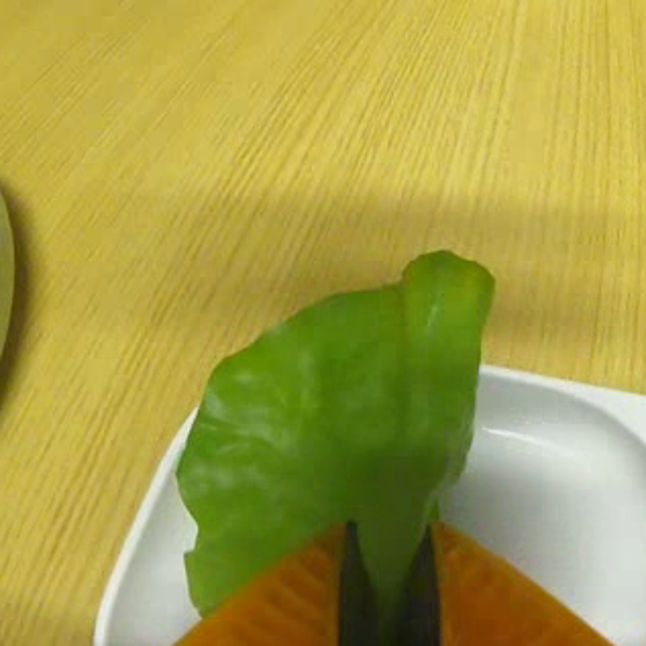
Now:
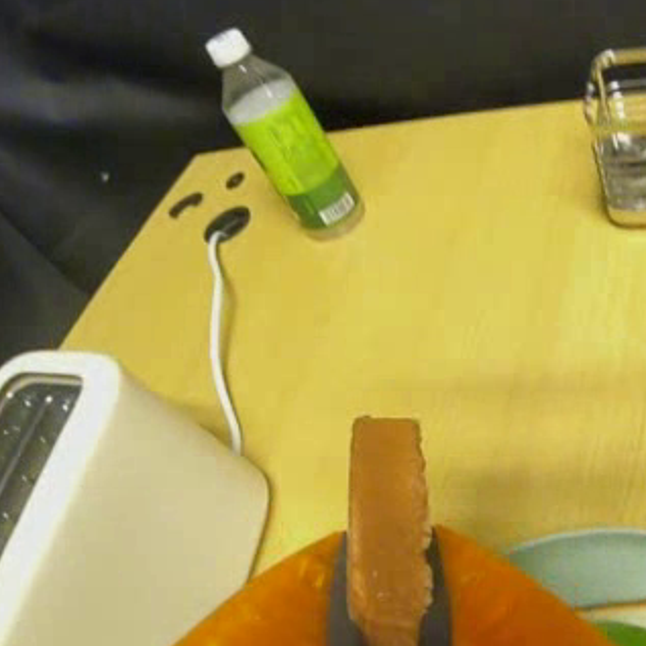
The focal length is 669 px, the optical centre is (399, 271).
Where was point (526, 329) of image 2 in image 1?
[12, 15]
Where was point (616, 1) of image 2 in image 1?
out of view
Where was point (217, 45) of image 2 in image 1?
out of view
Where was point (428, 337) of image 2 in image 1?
out of view
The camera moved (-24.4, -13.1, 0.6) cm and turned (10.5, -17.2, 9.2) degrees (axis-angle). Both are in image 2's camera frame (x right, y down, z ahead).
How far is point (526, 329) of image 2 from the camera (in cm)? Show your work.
Match in image 1: (12, 15)
Lens distortion: too large to triangulate
Estimated depth ~ 44.6 cm
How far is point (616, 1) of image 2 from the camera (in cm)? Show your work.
Match in image 1: out of view, so can't triangulate
Estimated depth ~ 56.2 cm
